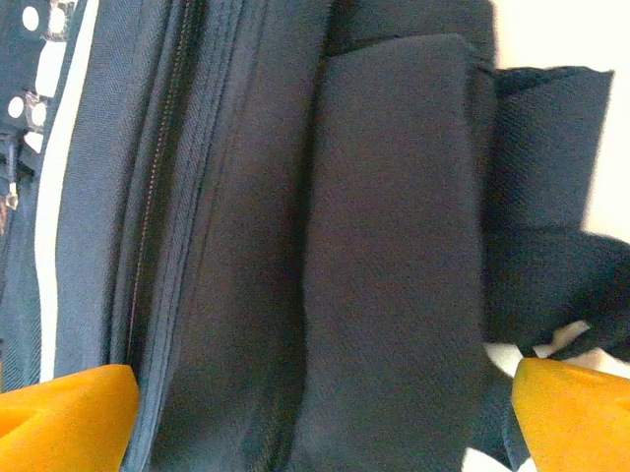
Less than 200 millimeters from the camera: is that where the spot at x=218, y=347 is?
yes

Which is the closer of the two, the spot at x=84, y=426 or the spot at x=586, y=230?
the spot at x=84, y=426

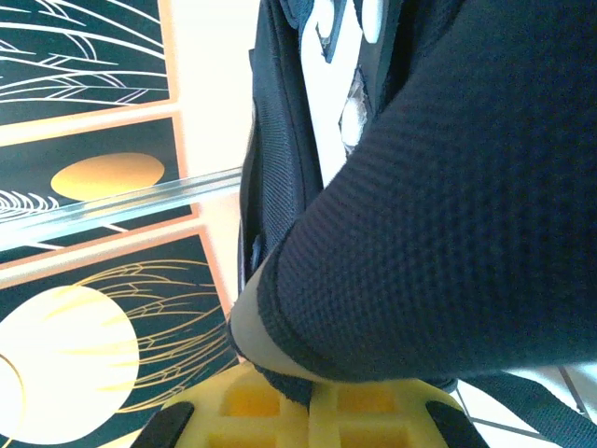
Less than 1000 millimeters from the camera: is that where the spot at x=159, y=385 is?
yes

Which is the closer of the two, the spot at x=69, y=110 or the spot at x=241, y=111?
the spot at x=69, y=110

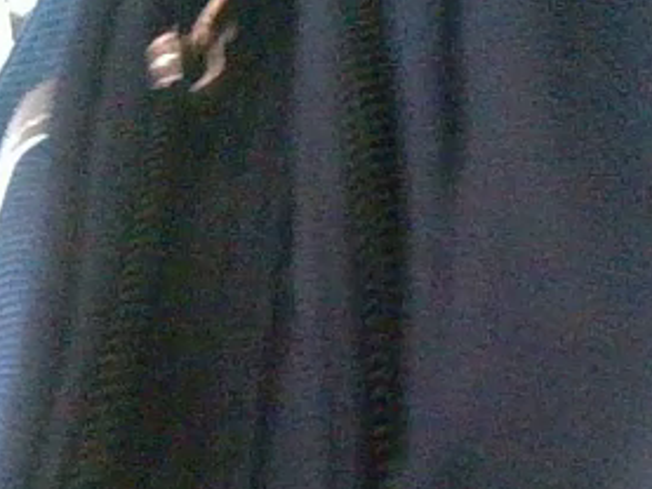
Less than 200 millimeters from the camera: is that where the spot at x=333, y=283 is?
yes

